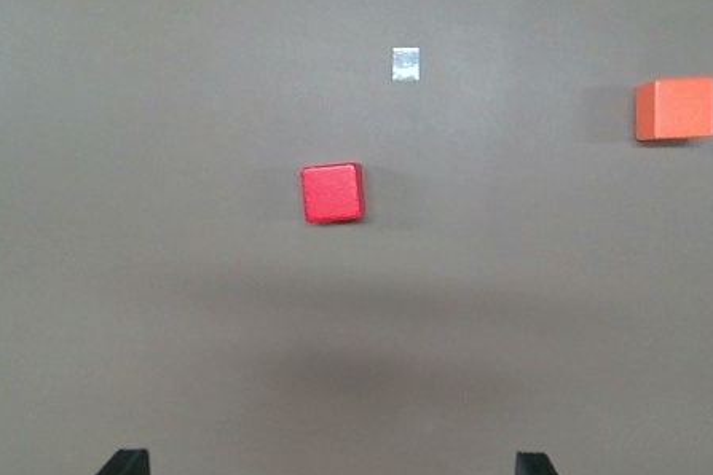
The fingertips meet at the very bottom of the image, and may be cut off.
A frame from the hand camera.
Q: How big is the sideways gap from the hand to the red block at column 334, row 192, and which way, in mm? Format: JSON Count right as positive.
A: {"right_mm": -25}
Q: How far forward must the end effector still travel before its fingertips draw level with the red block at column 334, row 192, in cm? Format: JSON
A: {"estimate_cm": 38.5}
